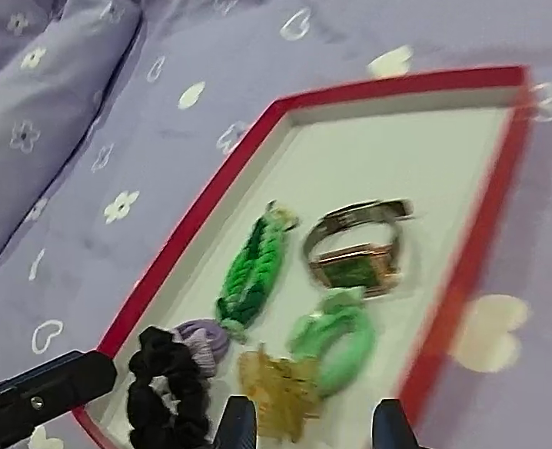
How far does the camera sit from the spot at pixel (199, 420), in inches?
8.9 inches
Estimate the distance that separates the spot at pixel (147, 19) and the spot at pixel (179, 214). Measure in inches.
18.4 inches
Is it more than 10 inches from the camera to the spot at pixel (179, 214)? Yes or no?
yes
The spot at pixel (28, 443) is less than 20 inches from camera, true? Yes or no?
yes
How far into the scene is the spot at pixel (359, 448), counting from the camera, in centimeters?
17.3 centimeters
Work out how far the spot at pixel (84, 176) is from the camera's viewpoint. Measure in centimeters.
57.8 centimeters
